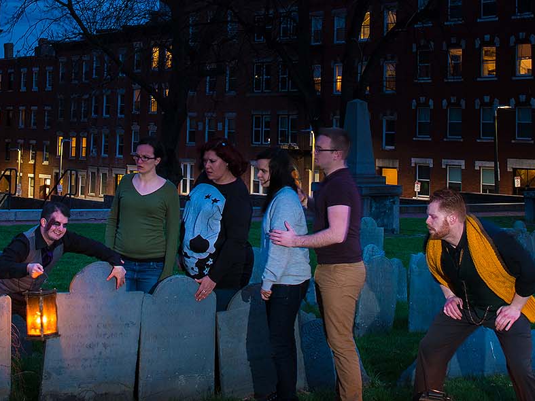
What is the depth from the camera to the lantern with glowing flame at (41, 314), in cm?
685.2
